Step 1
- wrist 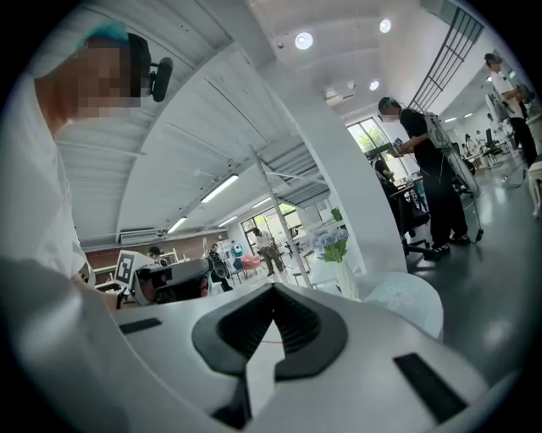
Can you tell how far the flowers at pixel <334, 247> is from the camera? 0.46 metres.
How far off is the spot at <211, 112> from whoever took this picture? 1.31 metres.
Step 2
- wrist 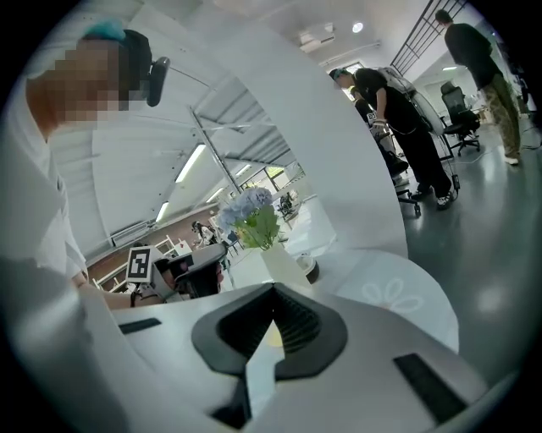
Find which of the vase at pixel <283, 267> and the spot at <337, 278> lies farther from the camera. The spot at <337, 278>.
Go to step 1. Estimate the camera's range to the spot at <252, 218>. 4.15 metres.
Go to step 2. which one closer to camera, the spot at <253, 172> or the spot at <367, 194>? The spot at <367, 194>.
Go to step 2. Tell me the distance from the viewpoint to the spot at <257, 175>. 3.79 metres.
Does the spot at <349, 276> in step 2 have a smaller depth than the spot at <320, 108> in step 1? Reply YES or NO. YES.
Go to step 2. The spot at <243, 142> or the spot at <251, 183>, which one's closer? The spot at <243, 142>.
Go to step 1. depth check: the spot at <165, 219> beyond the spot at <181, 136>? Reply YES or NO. YES.
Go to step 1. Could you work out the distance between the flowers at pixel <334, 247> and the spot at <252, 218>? 3.80 metres.
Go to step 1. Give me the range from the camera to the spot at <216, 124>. 1.54 metres.
